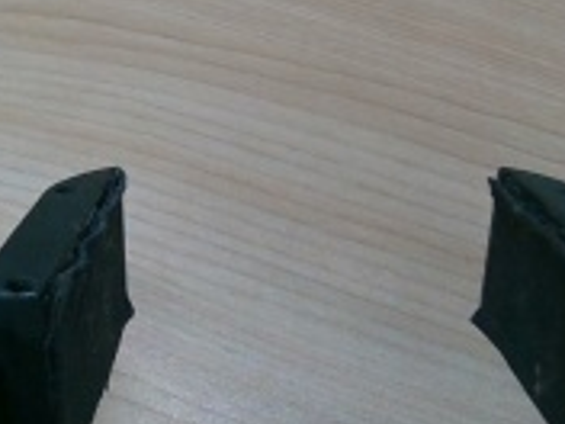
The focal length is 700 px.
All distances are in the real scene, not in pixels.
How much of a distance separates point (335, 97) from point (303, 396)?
90 mm

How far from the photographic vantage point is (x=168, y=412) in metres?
0.160

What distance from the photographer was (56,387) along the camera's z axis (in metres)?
0.073

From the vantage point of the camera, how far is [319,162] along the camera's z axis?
0.645 feet

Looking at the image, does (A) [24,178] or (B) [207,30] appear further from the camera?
(B) [207,30]

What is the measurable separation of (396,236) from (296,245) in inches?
1.02

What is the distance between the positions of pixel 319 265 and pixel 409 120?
5.4 centimetres

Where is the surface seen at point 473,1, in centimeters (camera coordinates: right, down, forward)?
(6.3, -7.0, 23.0)

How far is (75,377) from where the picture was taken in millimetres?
80

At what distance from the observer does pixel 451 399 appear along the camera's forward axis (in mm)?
162

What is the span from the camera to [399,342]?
0.555 feet

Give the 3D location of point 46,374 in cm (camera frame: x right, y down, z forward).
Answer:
(-2.5, 1.7, 7.2)

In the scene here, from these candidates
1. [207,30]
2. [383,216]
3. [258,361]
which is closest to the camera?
[258,361]

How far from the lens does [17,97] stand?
20.9cm

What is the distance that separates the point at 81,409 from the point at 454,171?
13.8 centimetres

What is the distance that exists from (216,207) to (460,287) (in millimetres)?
66

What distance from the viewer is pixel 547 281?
0.292 feet

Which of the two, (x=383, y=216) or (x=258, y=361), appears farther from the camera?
(x=383, y=216)

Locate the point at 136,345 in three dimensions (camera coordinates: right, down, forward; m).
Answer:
(-0.035, 0.032, 0.169)

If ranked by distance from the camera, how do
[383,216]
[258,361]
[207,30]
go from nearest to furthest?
[258,361], [383,216], [207,30]

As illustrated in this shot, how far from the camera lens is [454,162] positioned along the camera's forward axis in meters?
0.196

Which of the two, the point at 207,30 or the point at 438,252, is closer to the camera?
the point at 438,252
